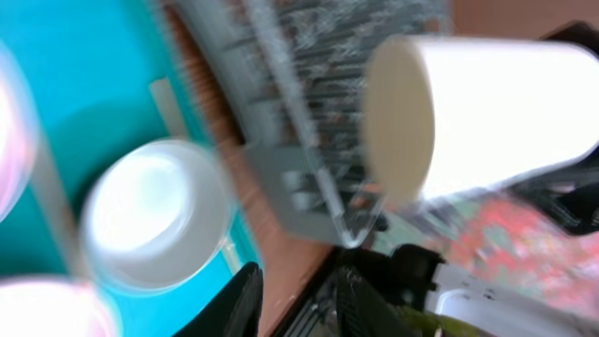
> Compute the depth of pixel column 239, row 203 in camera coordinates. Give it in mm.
362 mm, roughly.
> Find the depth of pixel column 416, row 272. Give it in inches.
16.6 in or so.
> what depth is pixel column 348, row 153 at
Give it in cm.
Pixel column 348, row 153 sits about 49.6 cm away.
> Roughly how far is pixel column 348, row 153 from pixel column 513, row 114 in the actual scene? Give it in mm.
Somewhere around 390 mm.
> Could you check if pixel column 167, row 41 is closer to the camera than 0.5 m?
yes
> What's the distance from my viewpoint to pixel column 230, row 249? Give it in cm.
It's about 35.0 cm away.
